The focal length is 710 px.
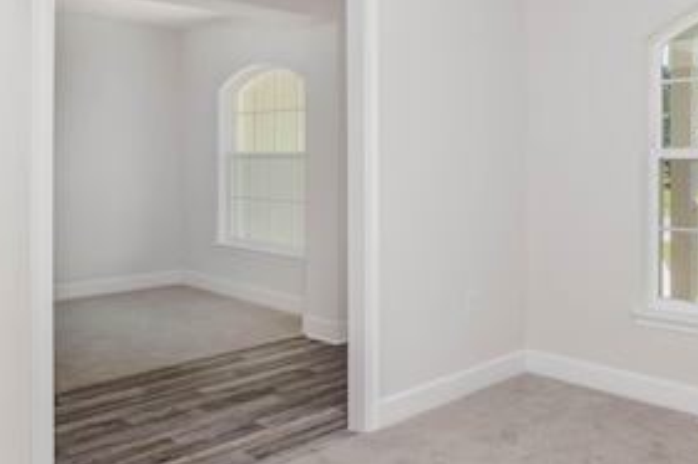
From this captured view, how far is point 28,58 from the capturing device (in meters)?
2.38

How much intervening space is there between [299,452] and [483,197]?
1.55 m

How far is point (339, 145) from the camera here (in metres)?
4.92

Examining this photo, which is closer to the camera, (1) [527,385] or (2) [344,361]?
(1) [527,385]

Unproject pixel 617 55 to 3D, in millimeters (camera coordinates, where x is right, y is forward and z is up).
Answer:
(1409, 3461, 923)

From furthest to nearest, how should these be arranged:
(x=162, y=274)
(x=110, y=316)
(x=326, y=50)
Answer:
1. (x=162, y=274)
2. (x=110, y=316)
3. (x=326, y=50)

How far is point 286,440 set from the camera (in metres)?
3.35

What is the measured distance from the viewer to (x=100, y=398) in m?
4.16

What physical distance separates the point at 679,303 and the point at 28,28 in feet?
9.85

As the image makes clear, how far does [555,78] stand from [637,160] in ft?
2.30

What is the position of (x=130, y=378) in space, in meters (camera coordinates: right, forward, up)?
(-1.18, 4.50, -0.81)

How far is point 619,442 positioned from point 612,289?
0.89 m

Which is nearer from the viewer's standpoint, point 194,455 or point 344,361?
point 194,455

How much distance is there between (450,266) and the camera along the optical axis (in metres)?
3.66

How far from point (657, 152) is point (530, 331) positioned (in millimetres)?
1293

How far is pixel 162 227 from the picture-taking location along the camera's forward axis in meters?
7.47

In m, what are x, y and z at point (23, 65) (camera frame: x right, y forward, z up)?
(-0.96, 2.38, 0.52)

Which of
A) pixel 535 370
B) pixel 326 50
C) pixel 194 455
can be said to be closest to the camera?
pixel 194 455

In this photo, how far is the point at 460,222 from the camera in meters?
3.68

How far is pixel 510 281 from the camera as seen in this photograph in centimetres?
397

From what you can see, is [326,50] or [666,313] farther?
[326,50]

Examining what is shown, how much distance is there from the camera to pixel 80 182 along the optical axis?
7037 millimetres

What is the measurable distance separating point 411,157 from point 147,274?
4614 millimetres
